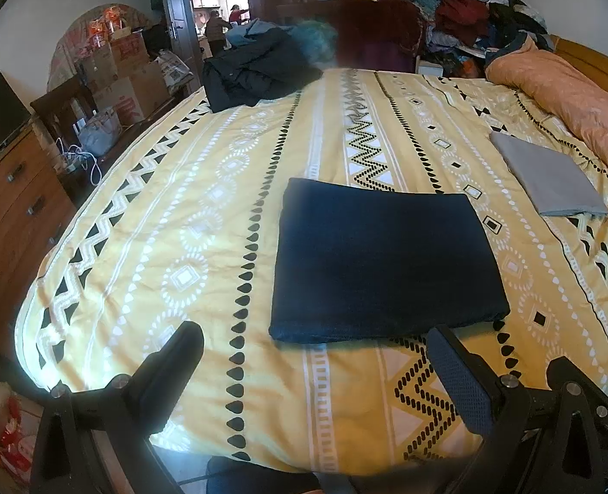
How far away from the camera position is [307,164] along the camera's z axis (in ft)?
1.733

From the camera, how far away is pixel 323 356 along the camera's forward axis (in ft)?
0.877

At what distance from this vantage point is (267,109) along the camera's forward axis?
770 mm

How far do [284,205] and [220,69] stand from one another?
69.7cm

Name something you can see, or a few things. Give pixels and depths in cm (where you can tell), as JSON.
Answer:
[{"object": "pink quilt", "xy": [597, 125]}, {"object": "folded dark pants", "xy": [386, 263], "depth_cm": 31.6}]

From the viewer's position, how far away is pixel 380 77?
40.29 inches

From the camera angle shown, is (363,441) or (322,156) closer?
(363,441)

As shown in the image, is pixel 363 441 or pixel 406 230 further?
pixel 406 230

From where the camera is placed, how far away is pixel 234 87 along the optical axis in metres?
0.774

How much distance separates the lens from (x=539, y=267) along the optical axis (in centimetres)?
31.7

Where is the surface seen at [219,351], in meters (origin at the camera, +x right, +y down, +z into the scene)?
(-0.095, 0.116, 0.269)

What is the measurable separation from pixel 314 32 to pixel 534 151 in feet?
4.206

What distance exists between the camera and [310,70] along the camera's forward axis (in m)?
0.908

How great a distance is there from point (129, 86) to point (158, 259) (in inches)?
58.46

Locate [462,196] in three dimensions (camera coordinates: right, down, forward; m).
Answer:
(0.263, -0.085, 0.381)

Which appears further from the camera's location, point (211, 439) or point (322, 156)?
point (322, 156)

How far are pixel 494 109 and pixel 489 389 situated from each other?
116.2 centimetres

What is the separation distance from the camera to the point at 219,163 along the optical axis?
55.8 centimetres
